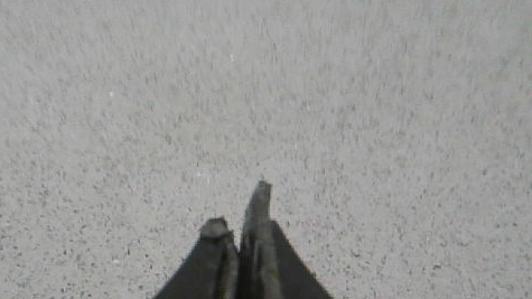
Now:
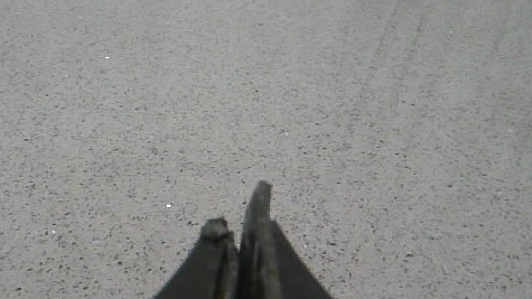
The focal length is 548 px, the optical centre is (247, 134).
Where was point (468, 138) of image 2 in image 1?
[508, 105]
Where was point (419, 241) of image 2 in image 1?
[448, 248]
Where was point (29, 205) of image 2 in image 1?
[44, 217]
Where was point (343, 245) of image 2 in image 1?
[368, 257]
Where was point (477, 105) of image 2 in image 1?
[521, 57]
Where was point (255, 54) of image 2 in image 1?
out of view
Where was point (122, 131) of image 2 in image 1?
[133, 113]
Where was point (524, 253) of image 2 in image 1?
out of view
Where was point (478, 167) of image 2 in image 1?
[517, 145]
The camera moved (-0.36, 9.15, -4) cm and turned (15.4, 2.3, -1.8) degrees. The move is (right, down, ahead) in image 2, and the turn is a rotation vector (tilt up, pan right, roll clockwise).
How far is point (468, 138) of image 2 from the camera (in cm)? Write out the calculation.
Same point in image 1: (508, 105)
Lens distortion: small
Corrected for the turn = (508, 105) rotated by (-15.4, -2.3, 1.8) degrees = (486, 261)
Shift in y = 261 - 138 = 123 px
Pixels from centre = 261 - 134 = 127 px
Depth = (focal length * move down - pixels from centre * move ahead) / shift = (548 * 9.15 - 127 * (-4)) / 123 = (5014.2 - (-508)) / 123 = 5522.2 / 123 = 44.9 cm
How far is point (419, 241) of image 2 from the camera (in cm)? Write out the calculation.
Same point in image 1: (448, 248)
Lens distortion: small
Corrected for the turn = (448, 248) rotated by (-15.4, -2.3, 1.8) degrees = (436, 419)
Shift in y = 419 - 241 = 178 px
Pixels from centre = 419 - 134 = 285 px
Depth = (focal length * move down - pixels from centre * move ahead) / shift = (548 * 9.15 - 285 * (-4)) / 178 = (5014.2 - (-1140)) / 178 = 6154.2 / 178 = 34.6 cm
